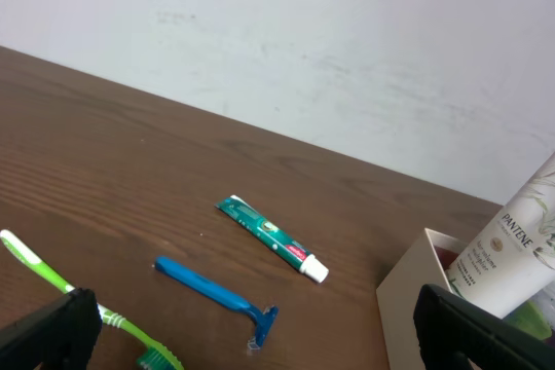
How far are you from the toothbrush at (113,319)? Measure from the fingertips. Approx. 19.2 cm
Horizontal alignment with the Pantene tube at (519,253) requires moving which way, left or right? Right
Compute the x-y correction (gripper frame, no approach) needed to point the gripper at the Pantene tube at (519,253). 19.3 cm right / 7.4 cm down
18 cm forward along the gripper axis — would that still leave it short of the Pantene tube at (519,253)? No
